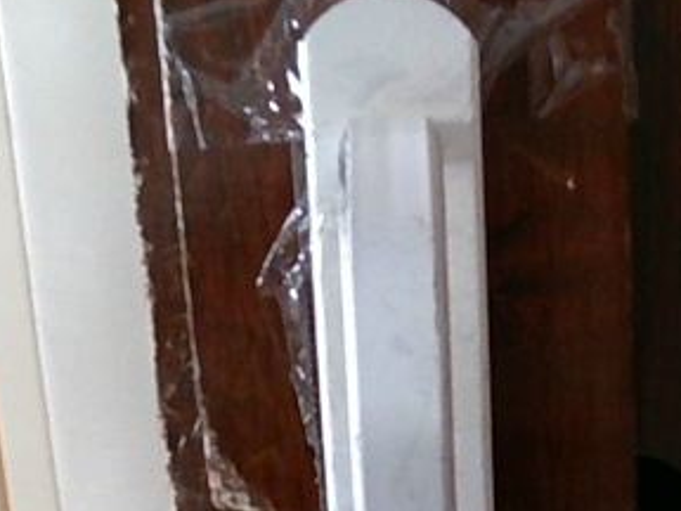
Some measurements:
If I'm looking through this camera, how far away is point (440,292)?
About 13.5 centimeters from the camera.
what depth is point (426,74) at
I'd say 15.0 centimeters.
Point (502,171) — depth?
I'd estimate 16.7 centimeters.
What is the depth value of point (623,417)?
The depth is 16.8 centimeters.
is point (514,117) closer than 27 centimeters to the camera
yep
